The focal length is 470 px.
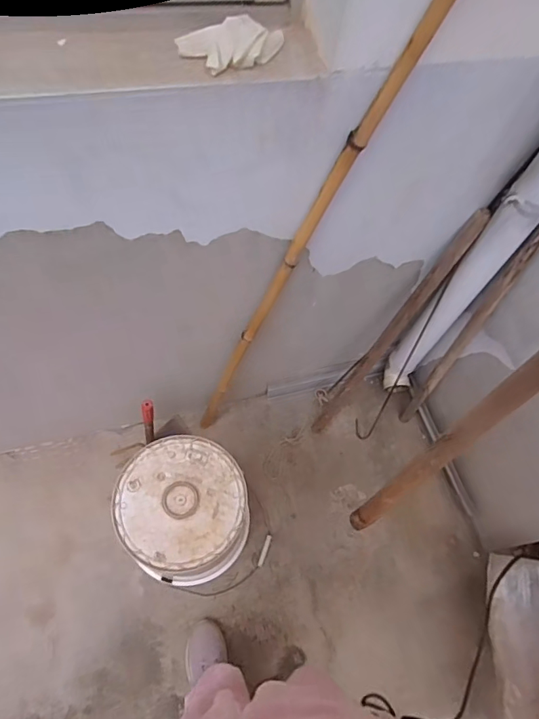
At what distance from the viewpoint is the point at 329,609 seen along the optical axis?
3.972ft

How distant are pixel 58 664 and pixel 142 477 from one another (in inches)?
22.50

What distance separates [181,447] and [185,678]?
592 mm

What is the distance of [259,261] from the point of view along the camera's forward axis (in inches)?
33.71

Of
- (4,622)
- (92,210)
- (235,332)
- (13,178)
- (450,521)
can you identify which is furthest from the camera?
(450,521)

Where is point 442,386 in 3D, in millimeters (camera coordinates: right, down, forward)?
(486, 77, 1321)

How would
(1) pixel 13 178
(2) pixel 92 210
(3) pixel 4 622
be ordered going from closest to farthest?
(1) pixel 13 178 < (2) pixel 92 210 < (3) pixel 4 622

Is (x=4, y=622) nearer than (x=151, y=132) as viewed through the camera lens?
No

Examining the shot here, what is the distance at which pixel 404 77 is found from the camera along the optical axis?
58.6cm

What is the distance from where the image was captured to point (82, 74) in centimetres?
52.5

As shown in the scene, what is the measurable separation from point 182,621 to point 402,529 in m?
0.63

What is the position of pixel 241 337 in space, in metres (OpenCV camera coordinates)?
(-0.061, -0.048, 1.025)

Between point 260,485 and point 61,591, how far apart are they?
567 millimetres

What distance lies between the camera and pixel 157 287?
0.82 m

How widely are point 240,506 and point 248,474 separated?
422 mm

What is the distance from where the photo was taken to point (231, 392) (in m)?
1.41

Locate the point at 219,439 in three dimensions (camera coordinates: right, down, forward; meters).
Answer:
(-0.146, 0.237, 1.383)

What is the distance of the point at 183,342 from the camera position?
97.3 centimetres

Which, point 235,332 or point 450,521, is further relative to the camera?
point 450,521

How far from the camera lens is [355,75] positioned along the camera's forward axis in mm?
597

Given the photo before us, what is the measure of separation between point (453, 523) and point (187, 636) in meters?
0.78

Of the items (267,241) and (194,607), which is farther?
(194,607)

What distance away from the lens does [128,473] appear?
0.94 metres
